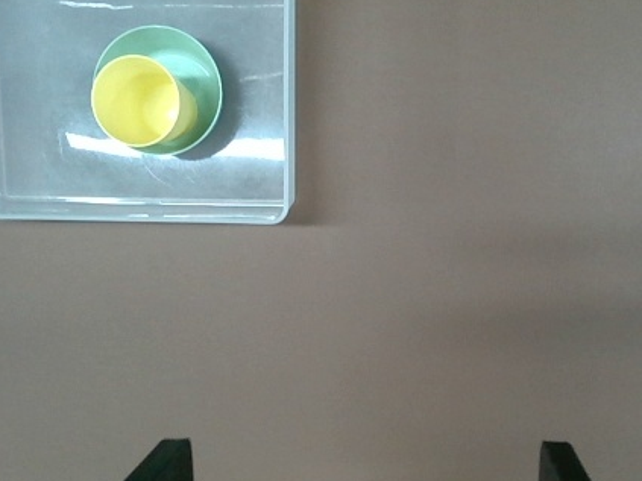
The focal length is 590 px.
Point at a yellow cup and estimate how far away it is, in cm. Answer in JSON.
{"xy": [144, 106], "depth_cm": 56.2}
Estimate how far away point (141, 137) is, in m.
0.55
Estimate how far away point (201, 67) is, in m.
0.58
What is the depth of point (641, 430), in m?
0.65
